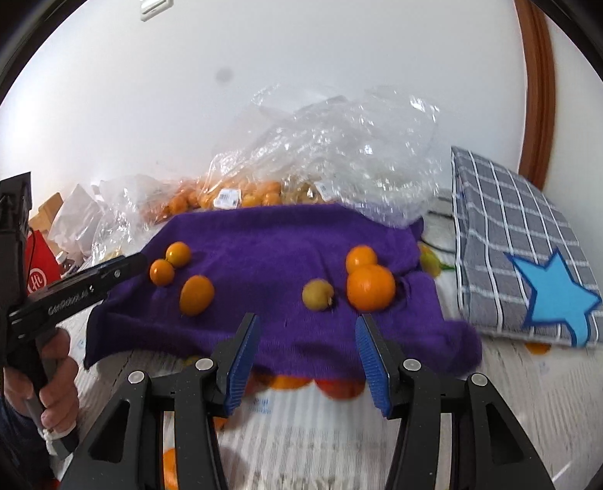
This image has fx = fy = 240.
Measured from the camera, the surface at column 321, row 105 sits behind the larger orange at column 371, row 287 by 191 mm.
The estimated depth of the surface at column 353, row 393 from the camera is 142 mm.
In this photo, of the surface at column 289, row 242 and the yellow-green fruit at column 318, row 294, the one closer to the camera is the yellow-green fruit at column 318, row 294.
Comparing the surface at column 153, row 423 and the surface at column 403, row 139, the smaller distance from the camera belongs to the surface at column 153, row 423.
